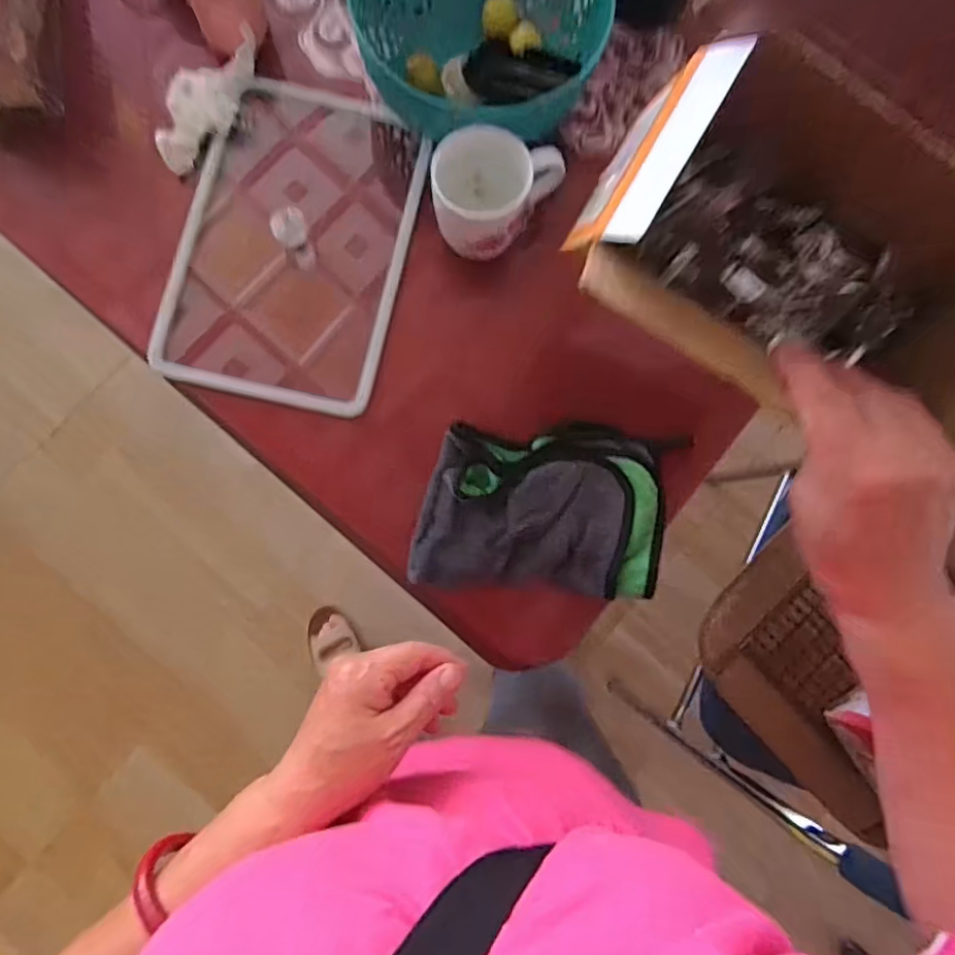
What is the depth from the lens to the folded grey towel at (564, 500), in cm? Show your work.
Edges: (422, 500), (666, 518)
Actual span parallel to the image plane ≈ 20.9 cm
Apparent span = √((666 - 422)² + (518 - 500)²) = 245 px
Focal length ≈ 590 px
Distance = focal length · actual span / apparent span = 590 · 20.9 / 245 = 50.3 cm
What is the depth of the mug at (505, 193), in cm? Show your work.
Edges: (429, 173), (565, 173)
Actual span parallel to the image plane ≈ 11.5 cm
Apparent span = 565 - 429 = 136 px
Distance = focal length · actual span / apparent span = 590 · 11.5 / 136 = 49.9 cm
